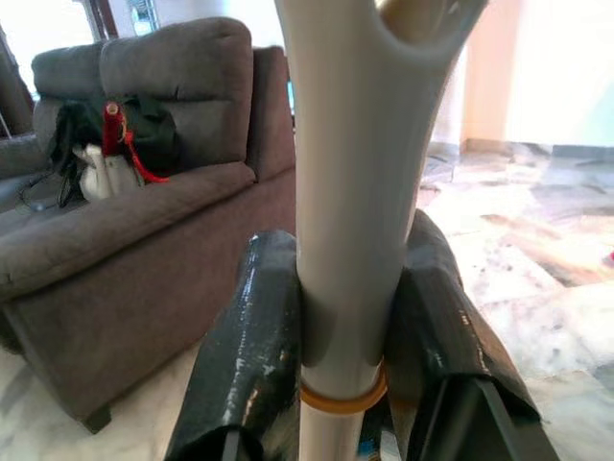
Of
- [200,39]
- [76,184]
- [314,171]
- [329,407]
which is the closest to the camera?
[314,171]

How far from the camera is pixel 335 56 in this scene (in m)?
0.065

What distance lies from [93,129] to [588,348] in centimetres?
144.2

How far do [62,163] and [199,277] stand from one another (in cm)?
54.1

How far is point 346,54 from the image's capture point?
6.5 centimetres

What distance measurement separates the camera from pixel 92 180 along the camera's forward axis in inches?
42.27

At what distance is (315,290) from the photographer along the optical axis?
0.241ft

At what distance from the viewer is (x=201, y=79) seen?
1.011 m

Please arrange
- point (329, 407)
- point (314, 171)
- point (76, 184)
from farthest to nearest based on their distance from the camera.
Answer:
1. point (76, 184)
2. point (329, 407)
3. point (314, 171)

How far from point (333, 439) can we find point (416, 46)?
3.97 inches

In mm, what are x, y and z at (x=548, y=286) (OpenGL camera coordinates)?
(779, -190, -1243)

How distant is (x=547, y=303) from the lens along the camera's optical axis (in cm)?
117.2

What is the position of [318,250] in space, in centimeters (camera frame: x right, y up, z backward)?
(0.2, -0.4, -6.9)

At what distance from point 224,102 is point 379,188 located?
40.87 inches

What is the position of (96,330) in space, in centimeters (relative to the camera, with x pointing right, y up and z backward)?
(-46.2, -22.6, -84.9)

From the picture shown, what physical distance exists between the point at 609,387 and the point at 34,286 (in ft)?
4.278

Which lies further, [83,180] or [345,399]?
[83,180]

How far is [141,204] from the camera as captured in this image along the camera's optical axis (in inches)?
35.04

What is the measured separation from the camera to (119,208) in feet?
2.864

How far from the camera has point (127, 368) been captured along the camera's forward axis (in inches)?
36.09

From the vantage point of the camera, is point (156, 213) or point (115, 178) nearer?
point (156, 213)

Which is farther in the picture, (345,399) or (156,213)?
(156,213)

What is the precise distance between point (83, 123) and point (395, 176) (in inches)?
48.07
